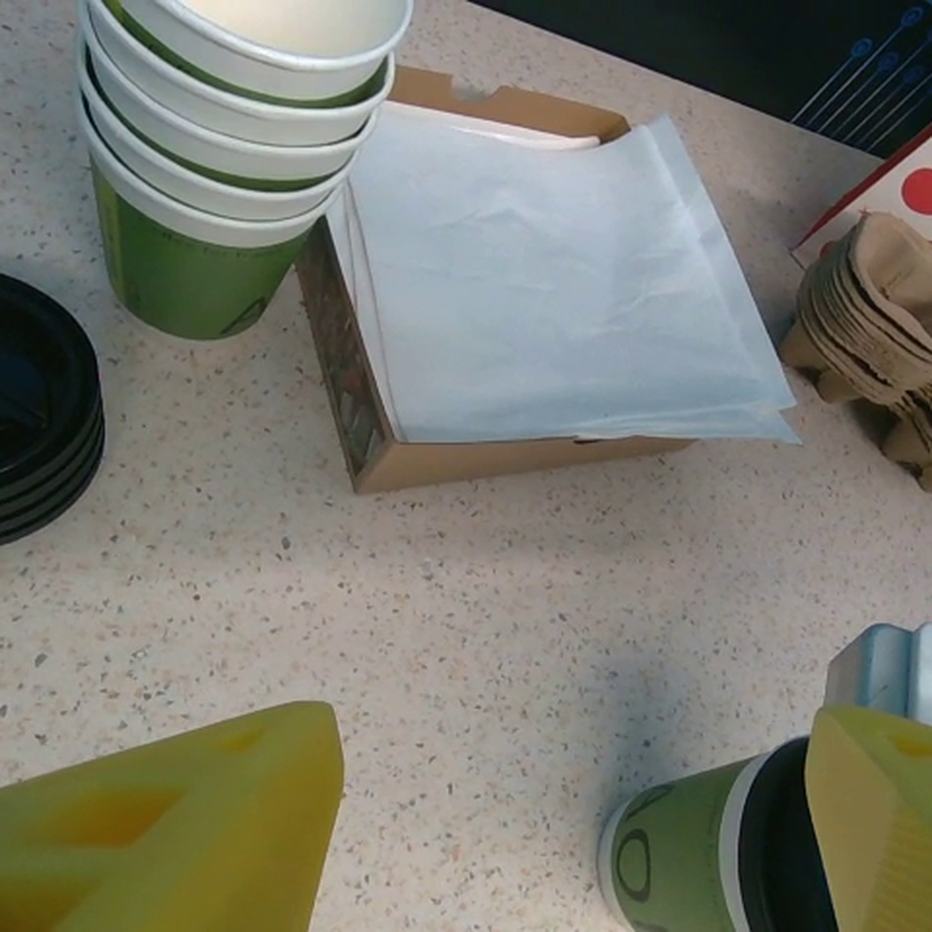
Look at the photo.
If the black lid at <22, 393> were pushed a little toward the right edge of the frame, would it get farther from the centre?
no
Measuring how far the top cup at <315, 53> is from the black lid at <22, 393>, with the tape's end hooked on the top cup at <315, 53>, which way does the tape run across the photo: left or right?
left
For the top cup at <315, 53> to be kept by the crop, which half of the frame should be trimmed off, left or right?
right
